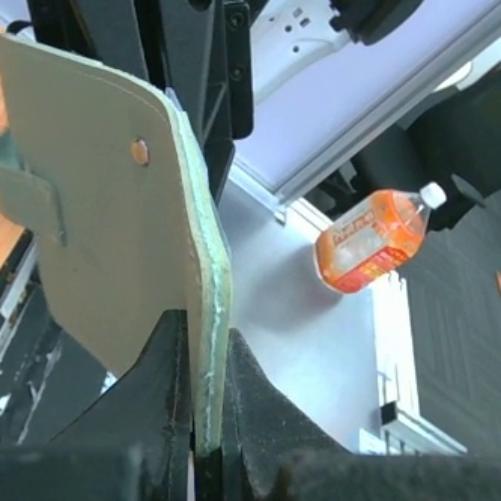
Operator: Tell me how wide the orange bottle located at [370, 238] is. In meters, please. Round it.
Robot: 0.10 m
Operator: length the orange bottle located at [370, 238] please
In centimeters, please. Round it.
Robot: 21 cm
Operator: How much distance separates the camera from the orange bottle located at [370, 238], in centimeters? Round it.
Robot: 89 cm
